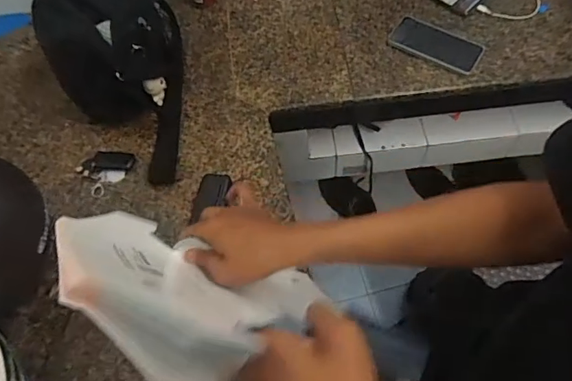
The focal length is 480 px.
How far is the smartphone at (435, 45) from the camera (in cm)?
90.3
